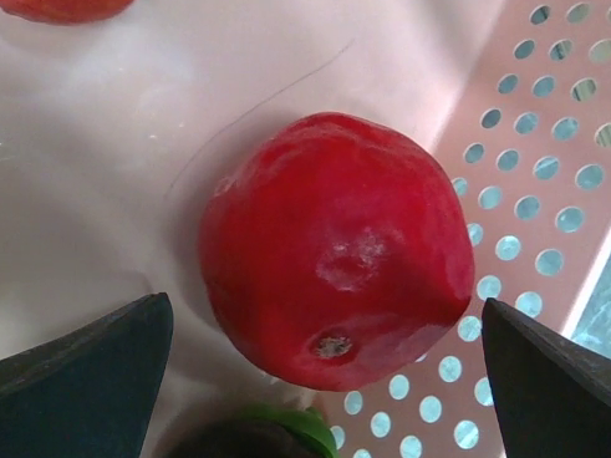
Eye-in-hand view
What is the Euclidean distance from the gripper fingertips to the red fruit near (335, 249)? 3.4 centimetres
